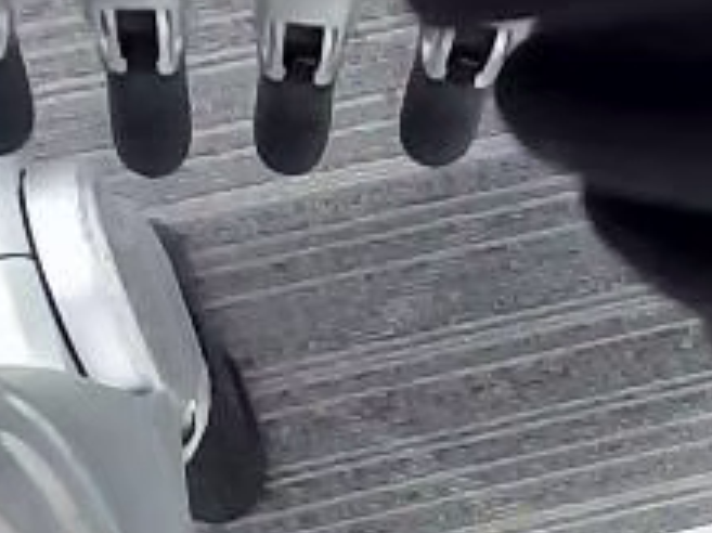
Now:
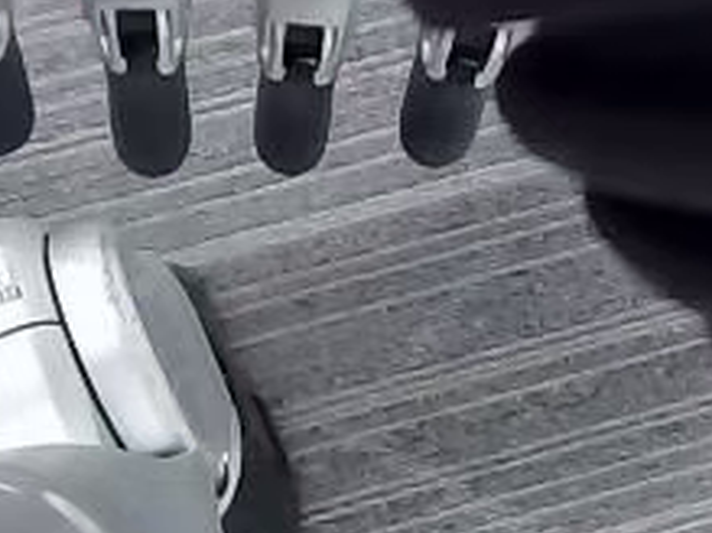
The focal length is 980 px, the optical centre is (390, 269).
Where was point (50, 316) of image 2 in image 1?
[22, 249]
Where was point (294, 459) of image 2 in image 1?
[262, 422]
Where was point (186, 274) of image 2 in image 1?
[165, 231]
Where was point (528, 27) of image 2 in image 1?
on the gripper
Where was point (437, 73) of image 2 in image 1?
on the gripper
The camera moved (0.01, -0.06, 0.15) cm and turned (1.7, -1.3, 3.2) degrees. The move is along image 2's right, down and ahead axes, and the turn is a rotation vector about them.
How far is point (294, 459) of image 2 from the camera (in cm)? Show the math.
In image 1: (262, 422)
Lens distortion: small
Without the rotation = (262, 422) rotated by (-1.7, 1.3, -3.2) degrees = (294, 458)
Disparity in y = 458 - 459 = -1 px, too small to triangulate
Depth by eye ≈ 57.2 cm
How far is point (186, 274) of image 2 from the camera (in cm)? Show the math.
In image 1: (165, 231)
Lens distortion: small
Without the rotation = (165, 231) rotated by (-1.7, 1.3, -3.2) degrees = (187, 272)
Disparity in y = 272 - 274 = -2 px, too small to triangulate
Depth by eye ≈ 56.2 cm
